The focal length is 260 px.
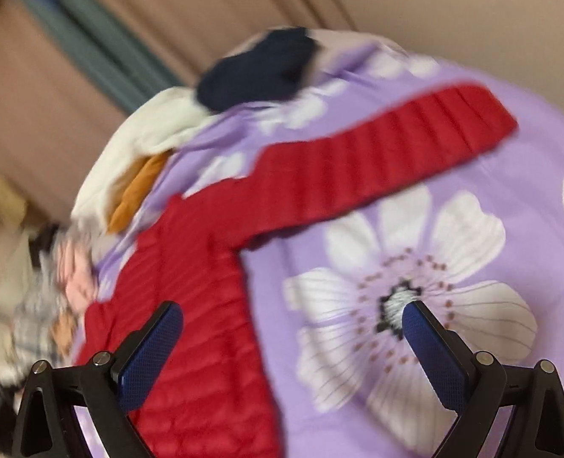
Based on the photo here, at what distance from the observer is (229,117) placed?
520 mm

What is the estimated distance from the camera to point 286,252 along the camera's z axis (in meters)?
0.296

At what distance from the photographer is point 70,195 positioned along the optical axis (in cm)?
121.2

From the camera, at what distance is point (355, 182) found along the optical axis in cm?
26.6

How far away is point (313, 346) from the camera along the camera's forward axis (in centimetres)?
23.0

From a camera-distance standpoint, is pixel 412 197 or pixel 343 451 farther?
pixel 412 197

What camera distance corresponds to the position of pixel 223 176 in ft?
1.712

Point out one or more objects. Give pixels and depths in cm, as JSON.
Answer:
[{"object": "bedspread", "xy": [507, 200], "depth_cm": 17.5}]

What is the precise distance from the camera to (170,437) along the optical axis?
20.5 cm

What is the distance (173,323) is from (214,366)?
6.93 inches

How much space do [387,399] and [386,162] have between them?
224mm

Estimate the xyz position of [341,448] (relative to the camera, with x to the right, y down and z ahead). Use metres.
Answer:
(0.045, 0.178, 0.154)

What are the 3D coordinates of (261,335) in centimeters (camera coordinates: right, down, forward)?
(-2.1, 10.8, 25.1)

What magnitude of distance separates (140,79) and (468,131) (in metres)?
1.237

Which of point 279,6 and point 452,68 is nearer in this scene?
point 452,68

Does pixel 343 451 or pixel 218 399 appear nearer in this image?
pixel 343 451

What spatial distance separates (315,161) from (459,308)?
0.740ft

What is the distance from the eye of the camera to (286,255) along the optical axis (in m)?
0.294
